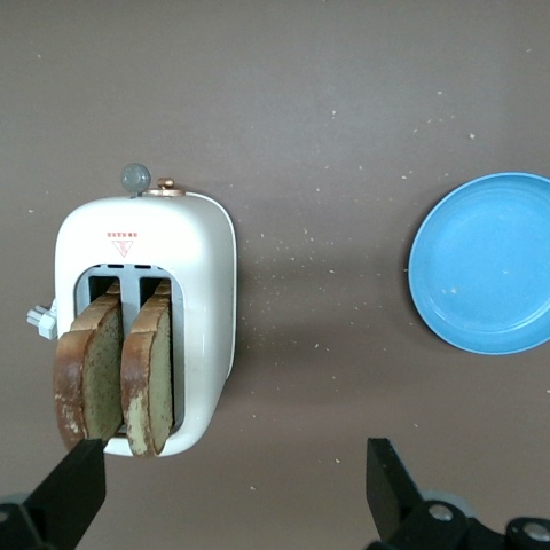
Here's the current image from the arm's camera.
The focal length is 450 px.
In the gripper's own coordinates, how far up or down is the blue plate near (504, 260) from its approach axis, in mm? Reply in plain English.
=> The gripper's vertical error to the blue plate near (504, 260), expressed in its own frame, is 55 millimeters up.
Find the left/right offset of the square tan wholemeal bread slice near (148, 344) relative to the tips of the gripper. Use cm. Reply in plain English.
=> The lateral offset of the square tan wholemeal bread slice near (148, 344) from the gripper fingertips is 6.9 centimeters to the left.
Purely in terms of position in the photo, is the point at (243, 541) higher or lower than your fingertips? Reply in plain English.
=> In the photo, the point at (243, 541) appears lower than the fingertips.
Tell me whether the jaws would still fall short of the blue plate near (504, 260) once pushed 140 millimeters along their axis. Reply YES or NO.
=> YES
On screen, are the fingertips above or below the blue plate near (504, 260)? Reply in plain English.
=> The fingertips appear below the blue plate near (504, 260) in the camera image.
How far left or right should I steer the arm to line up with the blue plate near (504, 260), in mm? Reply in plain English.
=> The TCP must translate sideways to align with the blue plate near (504, 260), by 274 millimeters to the right.
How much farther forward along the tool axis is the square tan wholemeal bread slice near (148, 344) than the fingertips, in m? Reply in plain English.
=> In the pointing direction, the distance still to close between the jaws and the square tan wholemeal bread slice near (148, 344) is 0.136 meters.
